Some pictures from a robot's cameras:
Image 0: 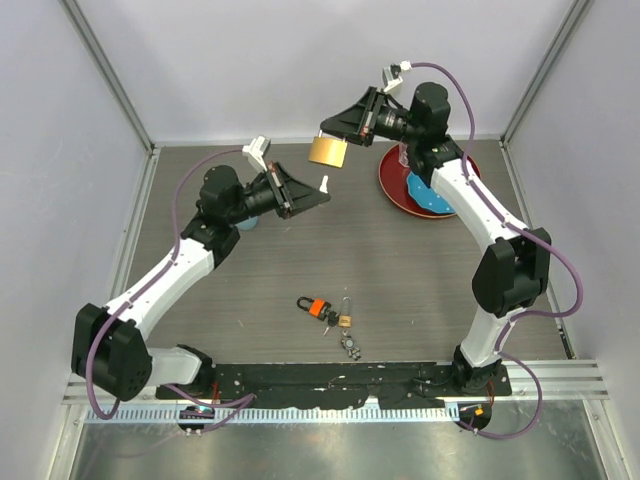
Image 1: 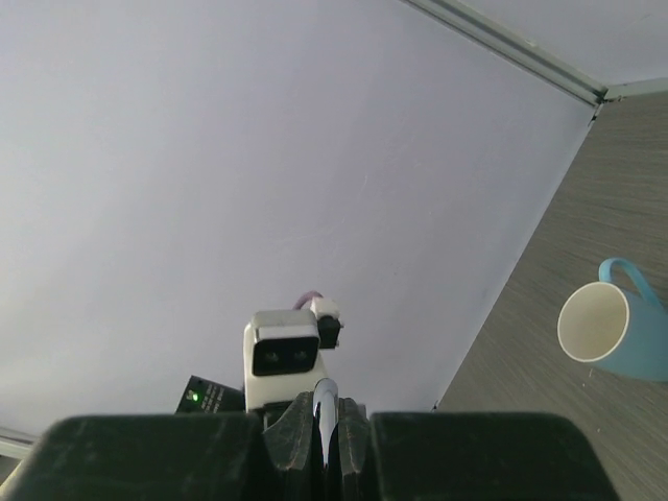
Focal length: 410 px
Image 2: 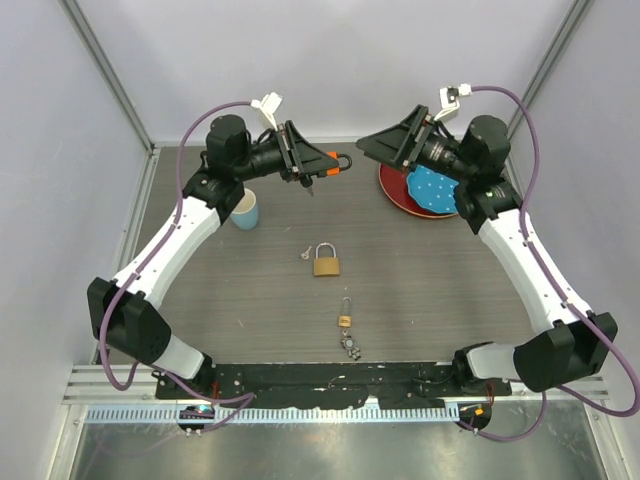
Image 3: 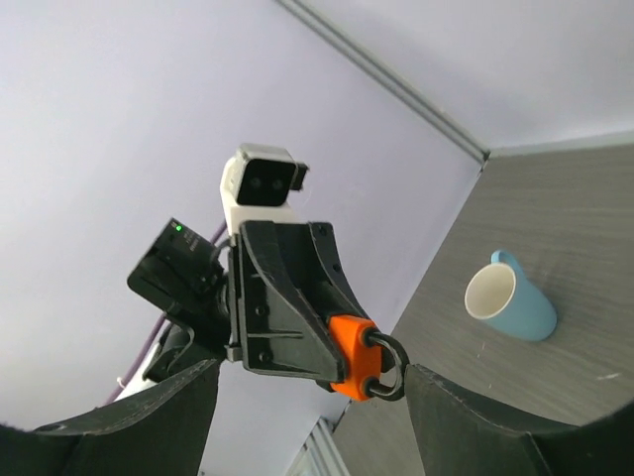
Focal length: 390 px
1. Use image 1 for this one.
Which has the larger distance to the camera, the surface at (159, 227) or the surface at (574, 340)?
The surface at (159, 227).
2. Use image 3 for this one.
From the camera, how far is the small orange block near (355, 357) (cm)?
19.5 cm.
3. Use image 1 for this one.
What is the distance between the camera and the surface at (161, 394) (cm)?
68.0 cm.
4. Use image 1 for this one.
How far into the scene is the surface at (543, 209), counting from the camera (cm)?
67.0 cm.
